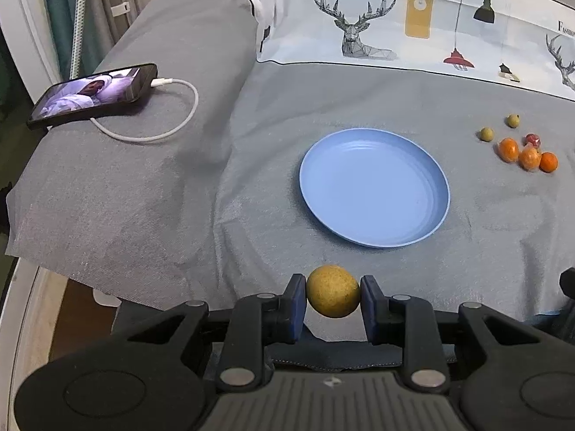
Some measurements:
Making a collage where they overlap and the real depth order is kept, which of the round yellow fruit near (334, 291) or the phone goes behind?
the phone

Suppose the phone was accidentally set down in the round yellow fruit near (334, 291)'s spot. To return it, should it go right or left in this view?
left

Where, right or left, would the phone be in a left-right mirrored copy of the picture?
right

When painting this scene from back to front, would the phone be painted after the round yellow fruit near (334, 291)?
no

